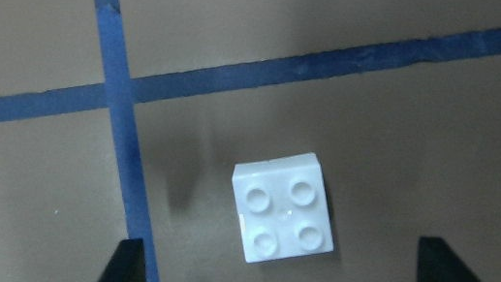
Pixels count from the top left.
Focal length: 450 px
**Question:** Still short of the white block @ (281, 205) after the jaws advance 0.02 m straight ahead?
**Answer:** No.

